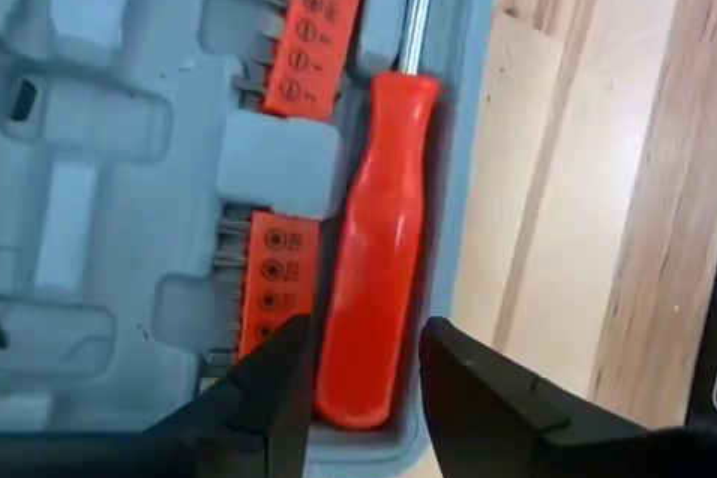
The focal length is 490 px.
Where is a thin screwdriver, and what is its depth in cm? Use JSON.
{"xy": [380, 237], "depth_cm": 11.3}
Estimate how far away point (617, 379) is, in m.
0.18
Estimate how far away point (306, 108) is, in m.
0.12
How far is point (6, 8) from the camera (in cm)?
9.8
